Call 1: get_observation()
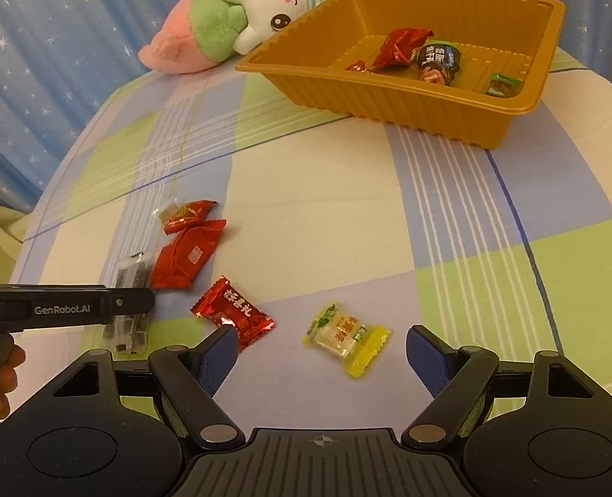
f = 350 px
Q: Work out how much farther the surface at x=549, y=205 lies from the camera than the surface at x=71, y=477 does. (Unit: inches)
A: Approx. 6.1 inches
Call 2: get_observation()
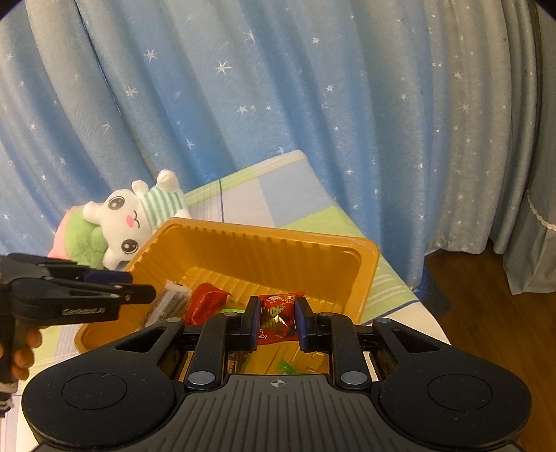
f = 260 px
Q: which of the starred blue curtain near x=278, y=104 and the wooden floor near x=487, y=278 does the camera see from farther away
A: The wooden floor
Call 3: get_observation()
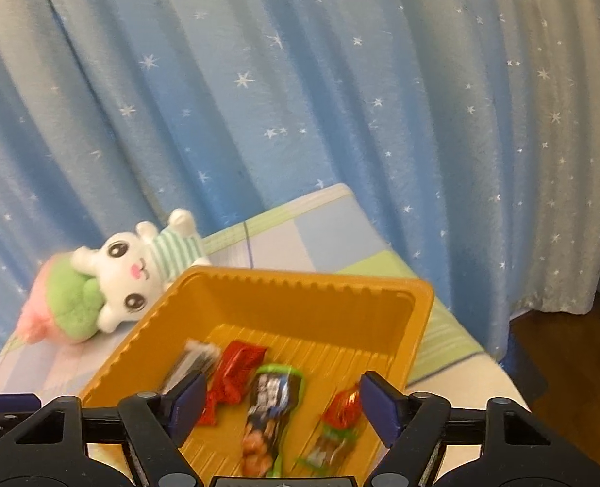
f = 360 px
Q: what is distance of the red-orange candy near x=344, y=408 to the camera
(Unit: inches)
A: Approx. 9.4 inches
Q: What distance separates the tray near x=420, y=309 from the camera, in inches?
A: Approx. 9.2 inches
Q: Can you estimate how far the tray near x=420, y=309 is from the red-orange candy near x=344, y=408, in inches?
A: Approx. 3.5 inches
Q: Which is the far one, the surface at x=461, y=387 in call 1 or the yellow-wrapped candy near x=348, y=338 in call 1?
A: The yellow-wrapped candy near x=348, y=338 in call 1
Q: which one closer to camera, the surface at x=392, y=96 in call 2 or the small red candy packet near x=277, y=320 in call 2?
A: The small red candy packet near x=277, y=320 in call 2
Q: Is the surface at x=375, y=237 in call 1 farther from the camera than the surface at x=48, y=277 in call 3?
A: Nope
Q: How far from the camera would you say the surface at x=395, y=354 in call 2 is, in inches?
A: Approx. 2.5 inches
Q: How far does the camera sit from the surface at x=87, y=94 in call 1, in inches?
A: Approx. 30.3 inches
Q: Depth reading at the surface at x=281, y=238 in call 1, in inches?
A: Approx. 10.3 inches
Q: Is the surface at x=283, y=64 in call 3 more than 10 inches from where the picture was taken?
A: Yep
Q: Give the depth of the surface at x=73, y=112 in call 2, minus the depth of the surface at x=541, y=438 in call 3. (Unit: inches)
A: 12.1 inches
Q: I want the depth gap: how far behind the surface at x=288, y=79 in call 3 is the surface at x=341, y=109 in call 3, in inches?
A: Approx. 4.3 inches
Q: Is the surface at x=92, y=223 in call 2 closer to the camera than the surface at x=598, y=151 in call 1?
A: Nope
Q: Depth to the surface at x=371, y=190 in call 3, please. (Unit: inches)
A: Approx. 30.0 inches
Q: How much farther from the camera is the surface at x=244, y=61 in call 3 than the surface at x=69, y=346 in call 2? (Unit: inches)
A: 9.1 inches
